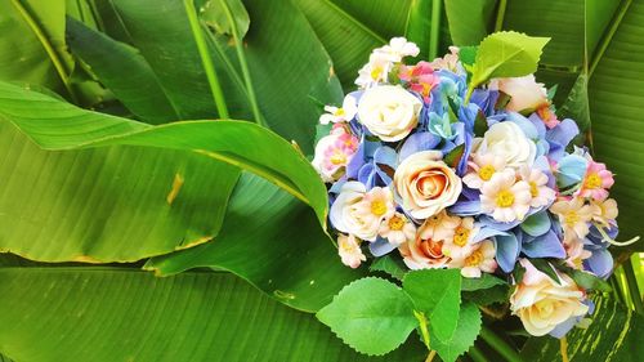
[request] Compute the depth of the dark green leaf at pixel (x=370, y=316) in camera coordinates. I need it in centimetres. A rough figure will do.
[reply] around 82cm
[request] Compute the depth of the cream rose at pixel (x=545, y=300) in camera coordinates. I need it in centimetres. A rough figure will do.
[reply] around 89cm
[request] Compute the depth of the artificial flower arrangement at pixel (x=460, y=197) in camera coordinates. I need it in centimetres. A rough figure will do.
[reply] around 90cm
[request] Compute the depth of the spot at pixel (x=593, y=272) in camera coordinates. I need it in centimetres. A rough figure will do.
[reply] around 92cm
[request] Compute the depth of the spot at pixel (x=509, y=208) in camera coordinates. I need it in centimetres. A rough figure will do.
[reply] around 86cm
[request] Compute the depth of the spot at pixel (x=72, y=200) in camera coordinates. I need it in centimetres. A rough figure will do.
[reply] around 96cm
